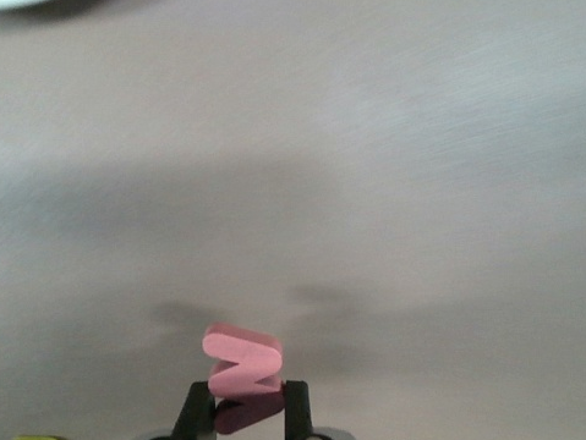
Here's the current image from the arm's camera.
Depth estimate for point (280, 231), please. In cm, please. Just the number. 19.5
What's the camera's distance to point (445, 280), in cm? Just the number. 19.9
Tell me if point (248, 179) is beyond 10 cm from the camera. yes
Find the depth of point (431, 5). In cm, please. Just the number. 18.5
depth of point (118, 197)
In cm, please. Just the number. 19.2
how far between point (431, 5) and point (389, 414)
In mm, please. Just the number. 170
